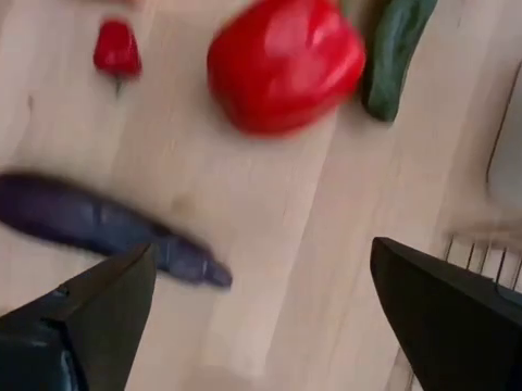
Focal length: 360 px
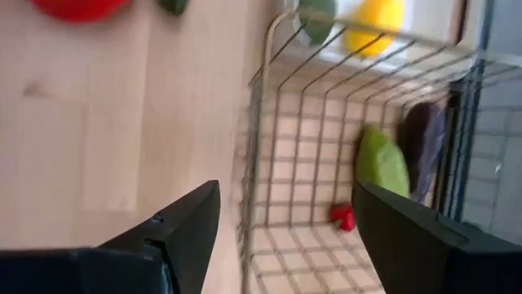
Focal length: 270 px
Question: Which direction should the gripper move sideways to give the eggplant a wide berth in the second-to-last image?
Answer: right

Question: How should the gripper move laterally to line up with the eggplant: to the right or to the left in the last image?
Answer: right

